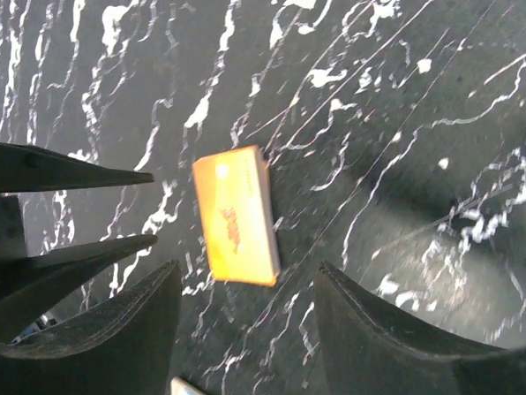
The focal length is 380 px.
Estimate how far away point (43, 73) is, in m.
0.403
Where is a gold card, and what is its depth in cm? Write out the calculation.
Pixel: (230, 176)
Edge pixels: (227, 152), (248, 282)
Size in pixels = √((248 − 227)² + (282 − 152)²) = 132 px
Real size ≈ 8.8 cm
Depth = focal length × real size ÷ size in pixels = 380 × 8.8 ÷ 132 = 25.3 cm
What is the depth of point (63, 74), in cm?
38.0
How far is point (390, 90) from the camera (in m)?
0.198
